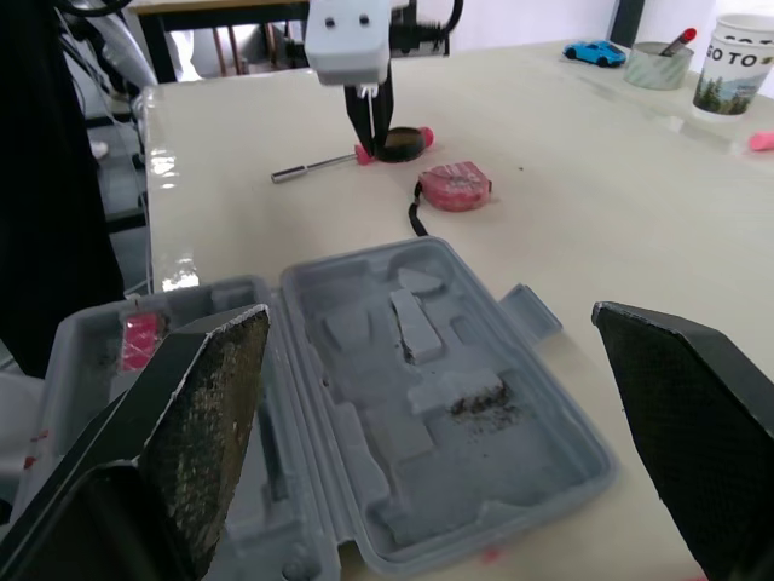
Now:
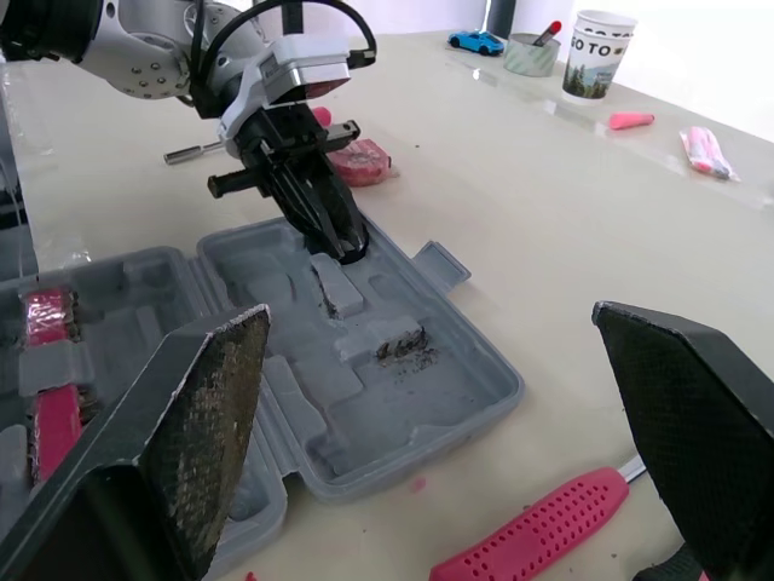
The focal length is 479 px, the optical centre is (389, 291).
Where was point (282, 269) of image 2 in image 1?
[362, 304]
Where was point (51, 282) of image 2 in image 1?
[148, 306]
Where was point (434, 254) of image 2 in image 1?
[523, 299]
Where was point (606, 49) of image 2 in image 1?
[751, 58]
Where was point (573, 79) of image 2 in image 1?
[707, 93]
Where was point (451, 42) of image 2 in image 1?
[567, 54]
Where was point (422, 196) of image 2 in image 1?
[519, 227]
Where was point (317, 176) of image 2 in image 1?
moved
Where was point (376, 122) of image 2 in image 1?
[482, 143]
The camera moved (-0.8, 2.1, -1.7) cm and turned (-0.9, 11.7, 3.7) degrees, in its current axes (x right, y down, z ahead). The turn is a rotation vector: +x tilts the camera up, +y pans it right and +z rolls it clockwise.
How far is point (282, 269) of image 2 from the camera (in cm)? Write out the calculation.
Same point in image 1: (362, 304)
Lens distortion: small
Without the rotation = (362, 304) rotated by (0.9, -11.7, -3.7) degrees = (262, 302)
Disparity in y = 302 - 269 = 33 px
Pixels from centre = 302 - 291 = 11 px
Depth = (focal length · move down - pixels from centre · move ahead) / disparity = (479 · 2.1 - 11 · (-1.7)) / 33 = (1005.9 - (-18.7)) / 33 = 1024.6 / 33 = 31.0 cm
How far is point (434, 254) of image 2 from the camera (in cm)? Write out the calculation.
Same point in image 1: (523, 299)
Lens distortion: small
Without the rotation = (523, 299) rotated by (0.9, -11.7, -3.7) degrees = (422, 286)
Disparity in y = 286 - 254 = 32 px
Pixels from centre = 286 - 291 = -5 px
Depth = (focal length · move down - pixels from centre · move ahead) / disparity = (479 · 2.1 - (-5) · (-1.7)) / 32 = (1005.9 - 8.5) / 32 = 997.4 / 32 = 31.2 cm
